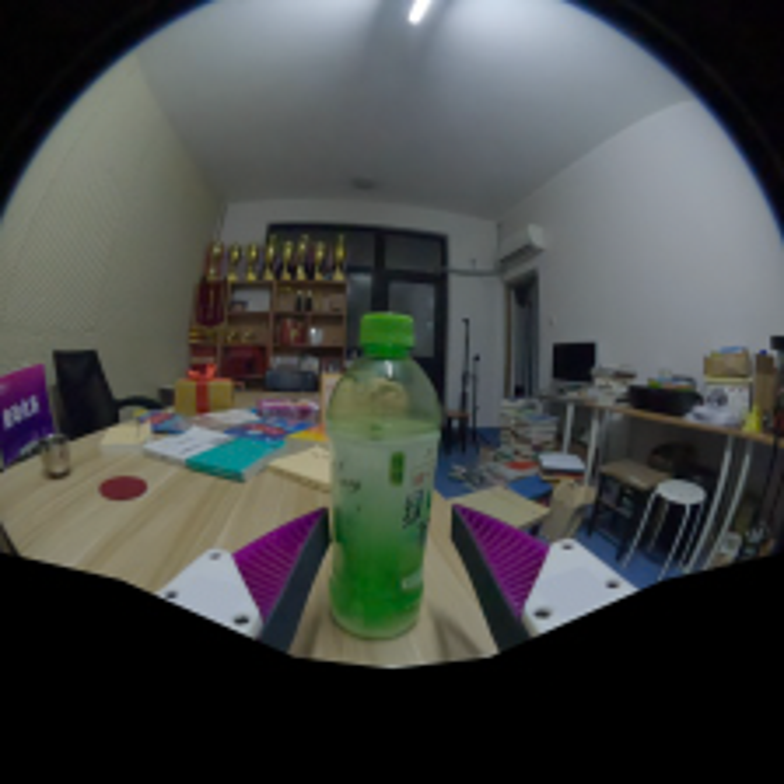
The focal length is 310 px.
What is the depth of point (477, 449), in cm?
338.9
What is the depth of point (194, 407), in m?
0.788
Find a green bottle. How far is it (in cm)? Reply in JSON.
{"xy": [383, 477], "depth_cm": 13.3}
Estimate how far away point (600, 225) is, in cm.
183.2
